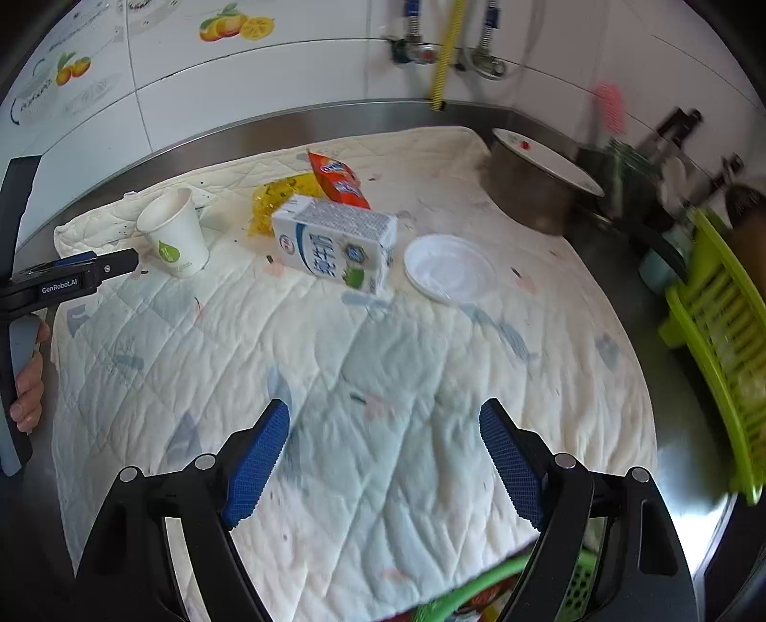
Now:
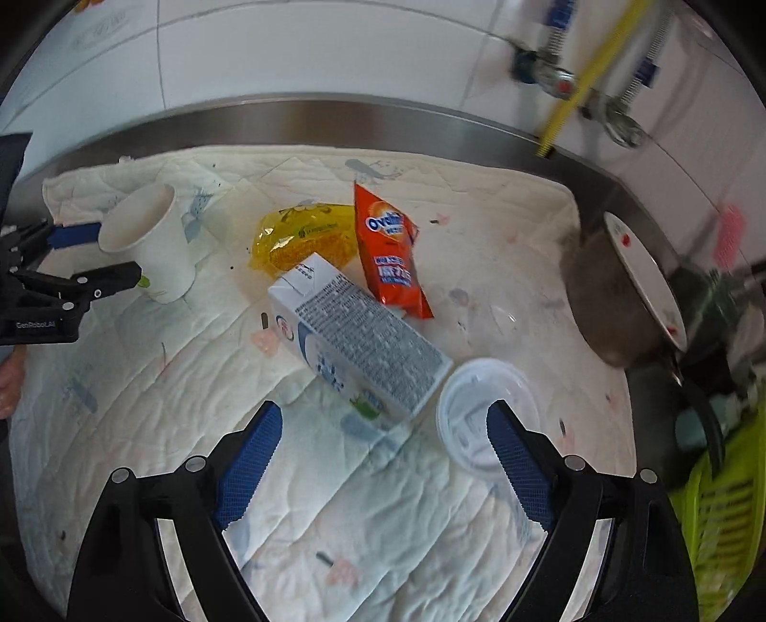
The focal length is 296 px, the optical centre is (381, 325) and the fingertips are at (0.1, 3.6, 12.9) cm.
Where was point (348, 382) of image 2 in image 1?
[336, 253]
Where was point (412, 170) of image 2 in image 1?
[344, 149]
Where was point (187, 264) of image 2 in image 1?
[203, 244]
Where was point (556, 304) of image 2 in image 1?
[483, 204]
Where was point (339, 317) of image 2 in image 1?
[319, 214]
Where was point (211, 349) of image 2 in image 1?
[235, 287]
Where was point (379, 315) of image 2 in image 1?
[343, 208]
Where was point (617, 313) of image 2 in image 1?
[532, 191]
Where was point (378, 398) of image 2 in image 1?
[356, 247]
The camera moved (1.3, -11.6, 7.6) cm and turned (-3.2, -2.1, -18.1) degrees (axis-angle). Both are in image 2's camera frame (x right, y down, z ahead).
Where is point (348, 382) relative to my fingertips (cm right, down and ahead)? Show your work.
Match in image 1: (336, 253)
Lens distortion: small
With the camera's turn undone = (336, 253) rotated by (3.2, 2.1, 18.1) degrees = (374, 227)
Shift in y = 227 - 382 = -155 px
Pixels from centre = 227 - 325 = -98 px
Depth = (focal length * move down - pixels from centre * move ahead) / shift = (296 * (-11.6) - (-98) * 7.6) / (-155) = (-3433.6 - (-744.8)) / (-155) = -2688.8 / (-155) = 17.3 cm
Right of the camera = (x - centre x) * depth / focal length = (348 - 381) * 17.3 / 296 = -1.9 cm
Down from the camera = (y - centre y) * depth / focal length = (382 - 325) * 17.3 / 296 = 3.3 cm
From the fingertips = (right, down, depth) - fingertips = (-1.9, 3.3, 17.3) - (0.1, 3.6, 12.9) = (-2.0, -0.3, 4.4) cm
Between the fingers? no
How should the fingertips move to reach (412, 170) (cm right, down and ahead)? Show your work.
Match in image 1: (344, 149)
Lens distortion: too large to triangulate
Depth by eye ≈ 29.5 cm
Right of the camera ≈ 3.4 cm
Down from the camera ≈ -17.3 cm
From the fingertips = (right, down, depth) - fingertips = (3.4, -17.3, 29.5) - (0.1, 3.6, 12.9) = (3.3, -20.9, 16.6) cm
Between the fingers? no
